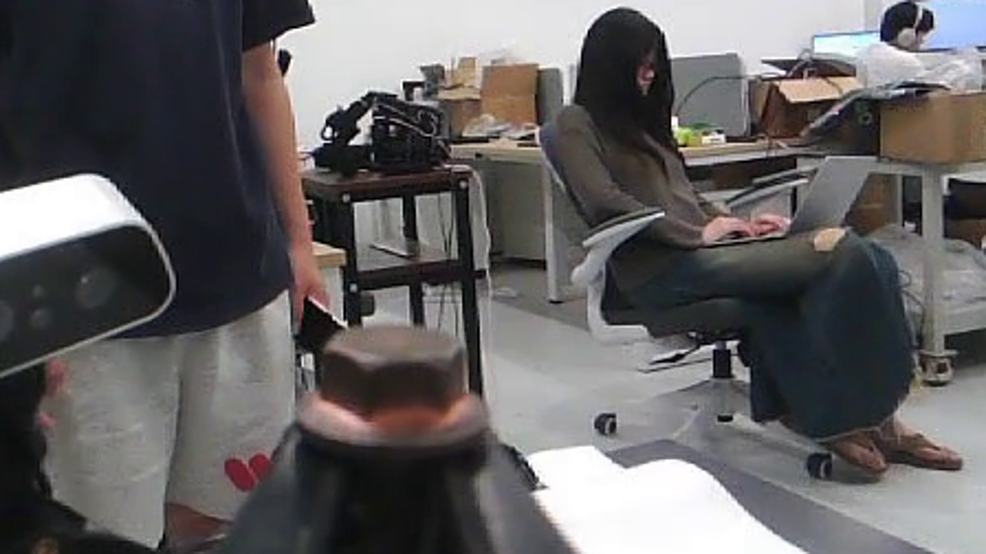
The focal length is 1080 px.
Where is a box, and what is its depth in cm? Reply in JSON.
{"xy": [936, 130], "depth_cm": 332.2}
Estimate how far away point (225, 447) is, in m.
1.345
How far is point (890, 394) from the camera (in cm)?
264.1
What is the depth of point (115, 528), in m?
1.262
